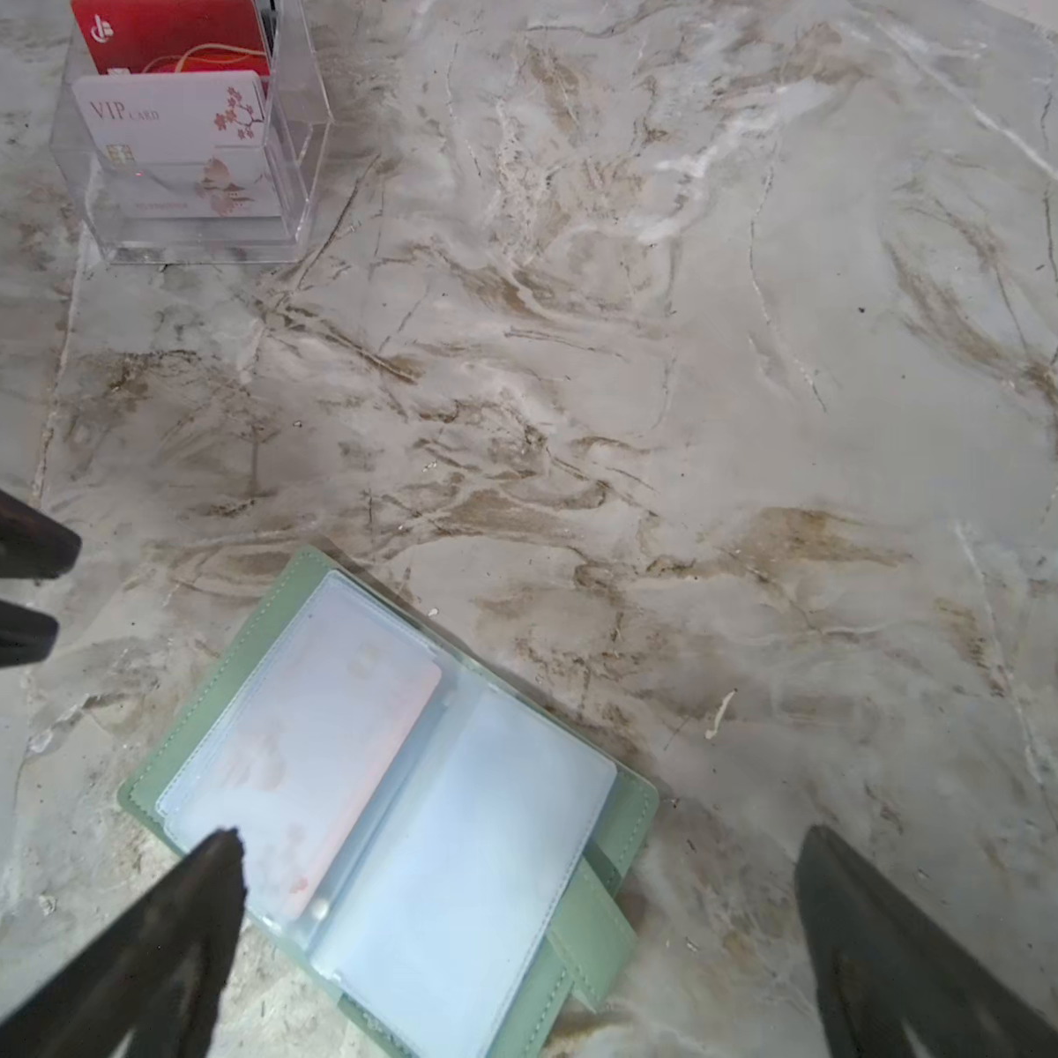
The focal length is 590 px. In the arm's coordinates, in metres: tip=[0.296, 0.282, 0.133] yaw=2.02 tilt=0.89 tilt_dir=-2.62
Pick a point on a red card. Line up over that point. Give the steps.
Red card: at (165, 36)
Where the gripper would land: (541, 834)
Error right in the image ~ -0.164 m
Error up in the image ~ 0.309 m
Image right, in the arm's axes = (cos(yaw), sin(yaw)) = (cos(2.02), sin(2.02)) = (-0.434, 0.901)
Image up, in the arm's axes = (-sin(yaw), cos(yaw)) = (-0.901, -0.434)
Move = error right * image right + error up * image up = -0.164 * (-0.434, 0.901) + 0.309 * (-0.901, -0.434) = (-0.207, -0.282) m
Target = tip + move = (0.296, 0.282) + (-0.207, -0.282) = (0.089, 0.000) m
Length of the move = sqrt((-0.207)**2 + (-0.282)**2) = 0.350 m
Lined up to begin with (within 0.02 m)? 0.350 >= 0.02, so no
